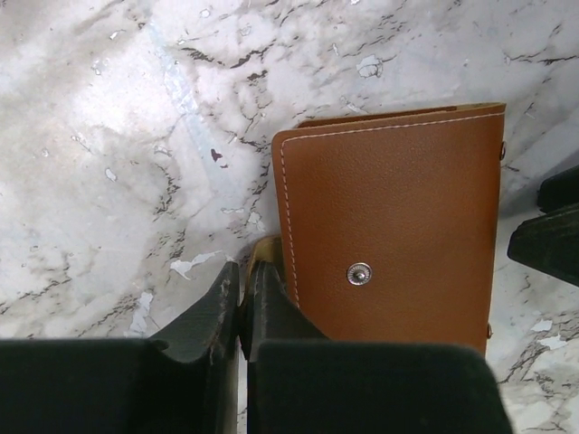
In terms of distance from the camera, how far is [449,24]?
135mm

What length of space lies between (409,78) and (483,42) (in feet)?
0.09

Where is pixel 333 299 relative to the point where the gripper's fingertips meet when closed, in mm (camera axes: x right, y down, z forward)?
(31, 9, -6)

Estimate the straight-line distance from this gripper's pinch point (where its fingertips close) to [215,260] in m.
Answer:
0.01

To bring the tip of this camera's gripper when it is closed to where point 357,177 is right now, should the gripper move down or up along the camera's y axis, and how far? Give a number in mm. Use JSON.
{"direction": "up", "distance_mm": 33}

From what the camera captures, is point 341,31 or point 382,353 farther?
point 341,31

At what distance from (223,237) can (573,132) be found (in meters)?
0.14

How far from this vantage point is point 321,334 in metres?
0.08

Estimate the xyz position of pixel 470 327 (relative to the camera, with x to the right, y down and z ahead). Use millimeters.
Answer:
(69, 42, 152)

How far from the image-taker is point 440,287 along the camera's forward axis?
14.5 centimetres

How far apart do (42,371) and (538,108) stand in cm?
16.8

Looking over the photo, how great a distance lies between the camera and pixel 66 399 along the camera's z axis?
3.0cm

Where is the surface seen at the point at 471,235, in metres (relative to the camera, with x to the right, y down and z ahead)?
(0.064, 0.007, 0.141)

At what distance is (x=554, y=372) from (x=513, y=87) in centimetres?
13.0

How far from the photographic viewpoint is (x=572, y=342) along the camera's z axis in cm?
17.9

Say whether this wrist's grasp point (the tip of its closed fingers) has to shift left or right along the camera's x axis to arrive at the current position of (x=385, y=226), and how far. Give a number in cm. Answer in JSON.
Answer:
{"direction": "right", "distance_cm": 4.8}

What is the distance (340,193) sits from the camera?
0.13m

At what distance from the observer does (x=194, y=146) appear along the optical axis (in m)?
0.14

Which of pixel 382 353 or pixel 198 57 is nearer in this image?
pixel 382 353

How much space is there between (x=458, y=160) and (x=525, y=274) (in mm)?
69

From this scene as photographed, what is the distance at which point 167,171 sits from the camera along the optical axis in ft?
0.46

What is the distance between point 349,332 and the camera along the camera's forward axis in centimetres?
14.7

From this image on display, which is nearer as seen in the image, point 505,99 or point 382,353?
point 382,353

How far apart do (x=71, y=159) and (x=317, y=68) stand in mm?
93

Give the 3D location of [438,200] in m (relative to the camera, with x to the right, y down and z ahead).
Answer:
(0.050, -0.006, 0.135)
